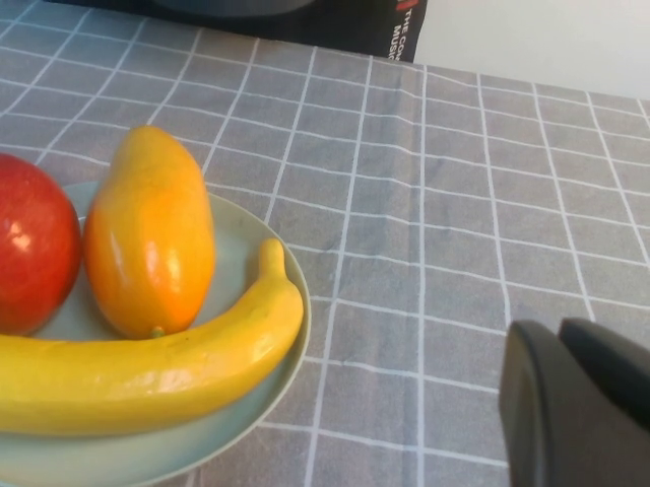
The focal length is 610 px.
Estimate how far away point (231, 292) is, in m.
0.32
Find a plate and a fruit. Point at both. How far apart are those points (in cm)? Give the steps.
Plate: pixel (145, 459), depth ≈ 25.1 cm
Fruit: pixel (39, 223), depth ≈ 27.4 cm
Offset across the image ≈ 11.1 cm
Depth offset = 27.4 − 25.1 = 2.3 cm
Total distance = √(offset across the image² + depth offset²) = √(11.1² + 2.3²) = 11.3 cm
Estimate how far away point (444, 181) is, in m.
0.43
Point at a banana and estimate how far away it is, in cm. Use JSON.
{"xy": [120, 386], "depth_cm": 24.2}
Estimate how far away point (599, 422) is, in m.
0.08
